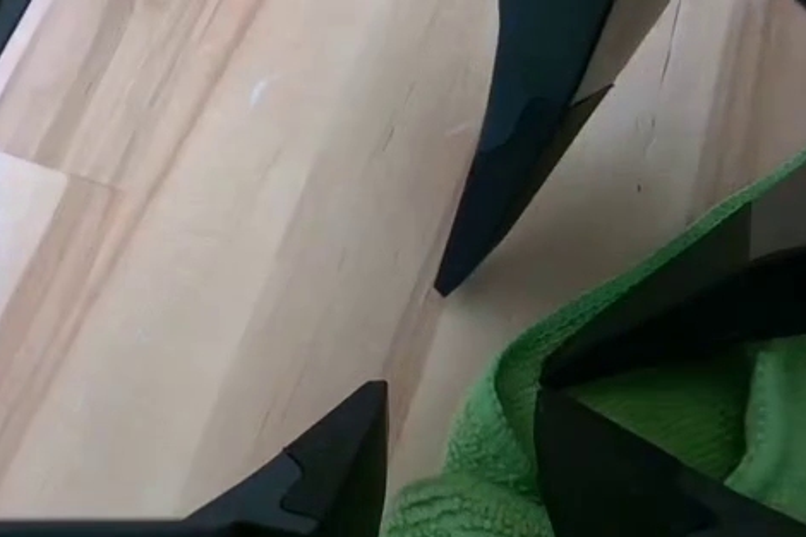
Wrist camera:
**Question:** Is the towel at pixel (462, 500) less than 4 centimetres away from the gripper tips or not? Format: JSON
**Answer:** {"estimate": true}

